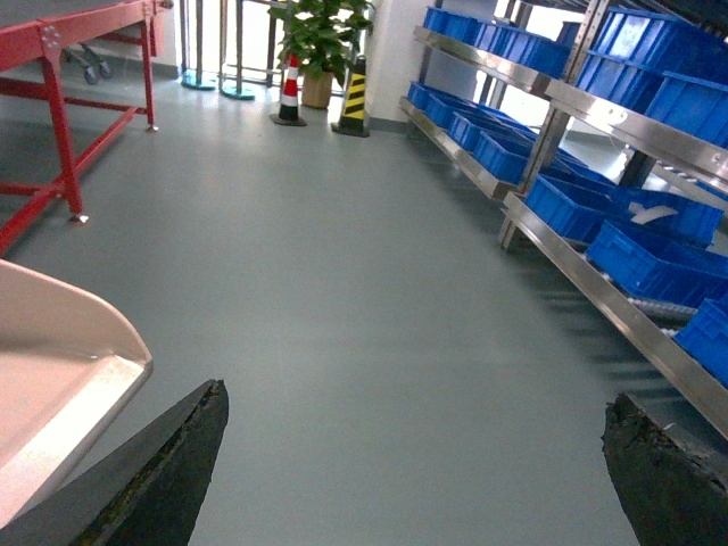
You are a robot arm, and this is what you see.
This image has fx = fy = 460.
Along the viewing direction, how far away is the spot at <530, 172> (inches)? That's 95.6 in.
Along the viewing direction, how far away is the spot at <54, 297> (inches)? That's 8.7 in.
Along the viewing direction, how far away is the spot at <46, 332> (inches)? That's 9.0 in.
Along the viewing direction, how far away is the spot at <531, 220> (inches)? That's 86.2 in.
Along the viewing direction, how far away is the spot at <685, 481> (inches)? That's 2.9 in.
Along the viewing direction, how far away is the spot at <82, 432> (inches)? That's 7.8 in.
